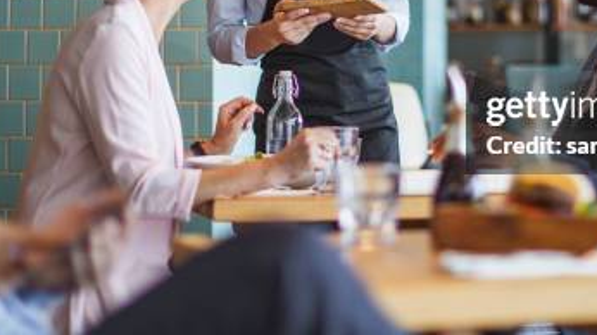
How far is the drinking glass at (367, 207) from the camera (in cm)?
206.2
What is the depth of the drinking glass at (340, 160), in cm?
284.8
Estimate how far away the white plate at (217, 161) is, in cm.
307.4
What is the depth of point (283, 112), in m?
3.29
